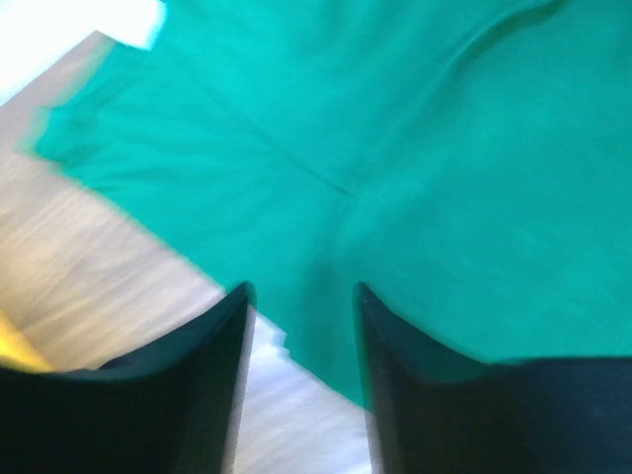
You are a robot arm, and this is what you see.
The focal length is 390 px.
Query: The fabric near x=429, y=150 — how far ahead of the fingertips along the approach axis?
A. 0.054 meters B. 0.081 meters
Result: B
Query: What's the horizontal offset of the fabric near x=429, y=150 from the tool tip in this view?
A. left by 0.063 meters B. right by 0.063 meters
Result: B
